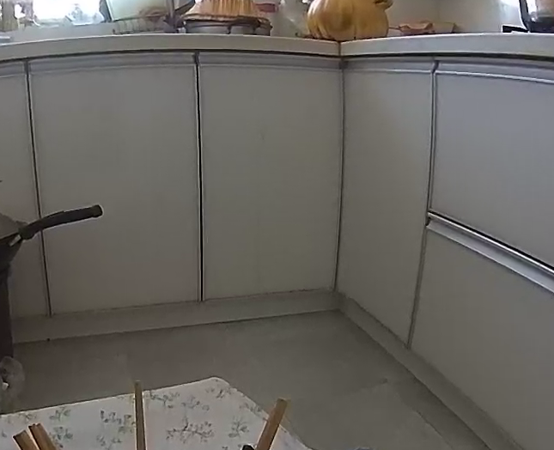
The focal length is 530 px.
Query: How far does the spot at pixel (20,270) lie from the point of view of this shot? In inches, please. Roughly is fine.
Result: 47 inches.
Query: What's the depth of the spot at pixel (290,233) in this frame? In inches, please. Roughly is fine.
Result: 57 inches.
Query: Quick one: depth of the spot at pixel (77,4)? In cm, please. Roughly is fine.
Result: 162 centimetres.
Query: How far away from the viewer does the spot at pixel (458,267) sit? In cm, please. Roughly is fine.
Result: 104 centimetres.
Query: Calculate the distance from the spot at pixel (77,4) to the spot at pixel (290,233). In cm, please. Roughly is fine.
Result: 105 centimetres.
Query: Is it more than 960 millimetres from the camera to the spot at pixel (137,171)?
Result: Yes.
